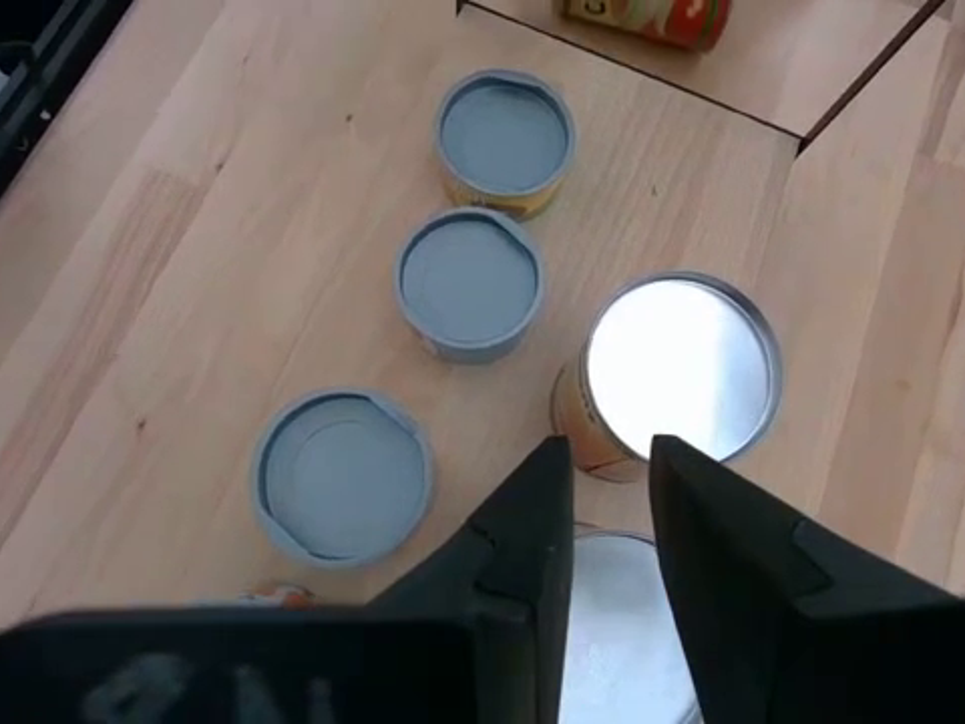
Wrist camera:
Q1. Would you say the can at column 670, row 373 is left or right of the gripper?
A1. Right for the can at column 670, row 373.

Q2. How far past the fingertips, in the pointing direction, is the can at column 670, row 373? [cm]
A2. 10 cm forward.

